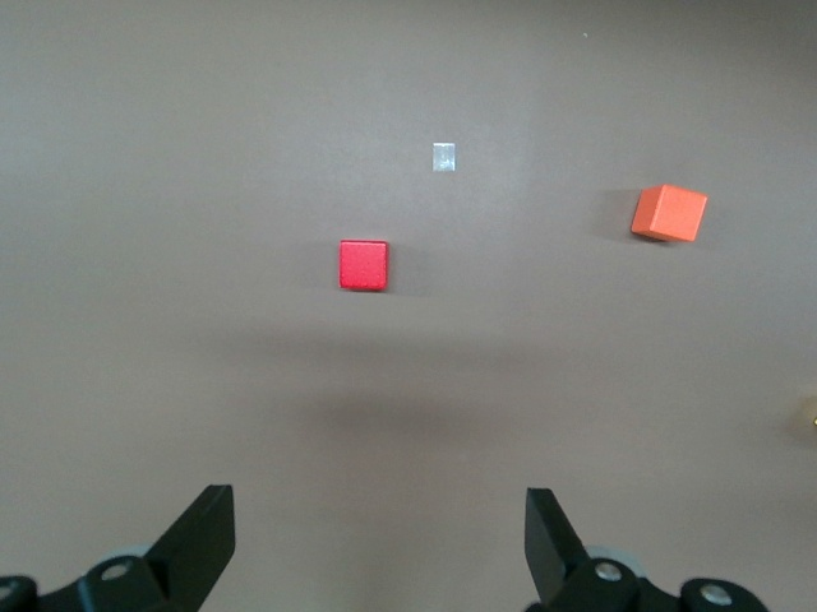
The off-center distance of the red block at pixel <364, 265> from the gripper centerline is 3.9 cm left.
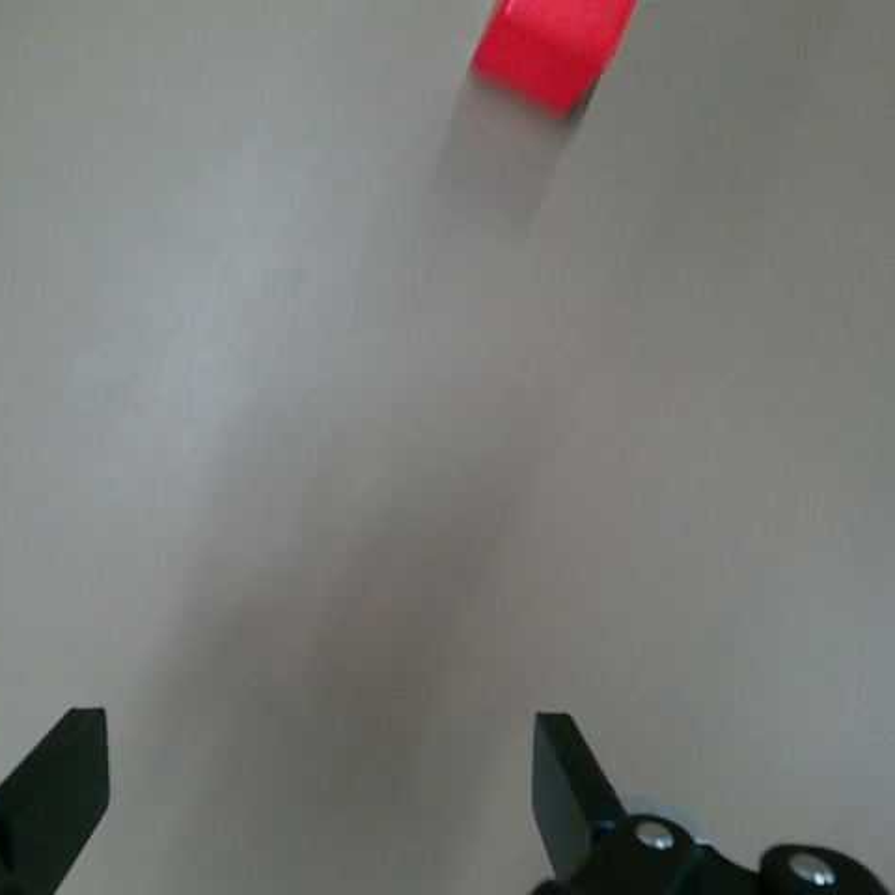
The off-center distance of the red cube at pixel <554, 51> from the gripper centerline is 8.6 cm right.
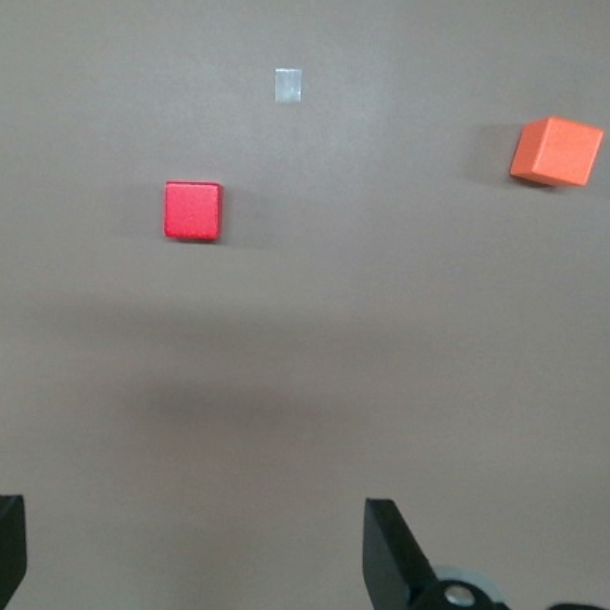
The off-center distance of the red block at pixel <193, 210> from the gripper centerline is 2.5 cm left.
